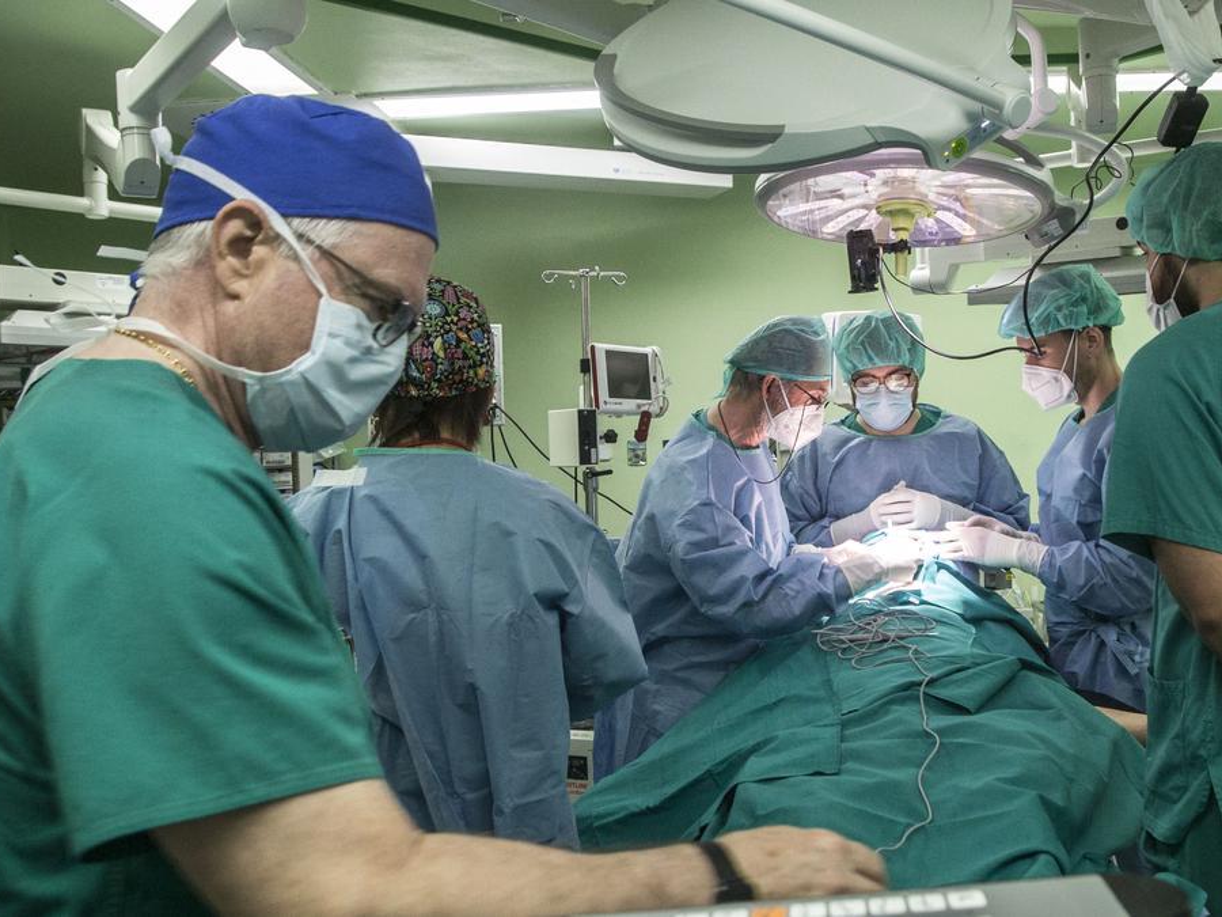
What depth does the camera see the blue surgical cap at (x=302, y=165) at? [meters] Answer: 1.31 m
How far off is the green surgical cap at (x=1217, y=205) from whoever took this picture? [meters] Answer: 1.82 m
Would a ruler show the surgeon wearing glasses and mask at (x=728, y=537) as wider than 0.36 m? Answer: yes
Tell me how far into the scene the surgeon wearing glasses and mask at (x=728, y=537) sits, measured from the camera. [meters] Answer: 2.67 m
